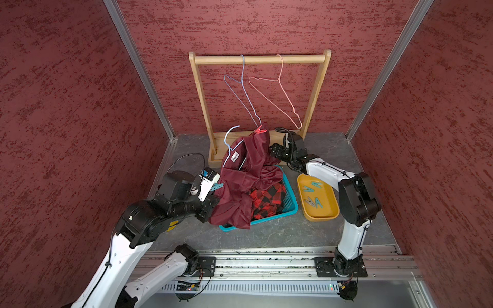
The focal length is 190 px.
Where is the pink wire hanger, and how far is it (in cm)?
(299, 118), 77.7 cm
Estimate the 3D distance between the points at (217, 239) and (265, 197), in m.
0.282
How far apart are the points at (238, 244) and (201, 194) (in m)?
0.400
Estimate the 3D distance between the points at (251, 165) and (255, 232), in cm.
36.9
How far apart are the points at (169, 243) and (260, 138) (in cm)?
60.7
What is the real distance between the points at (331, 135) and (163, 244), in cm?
112.9
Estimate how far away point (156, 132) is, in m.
1.102
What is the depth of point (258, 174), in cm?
79.3
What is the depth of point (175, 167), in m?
1.070
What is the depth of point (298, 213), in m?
0.898
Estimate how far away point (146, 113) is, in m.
0.982
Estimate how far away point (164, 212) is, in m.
0.426
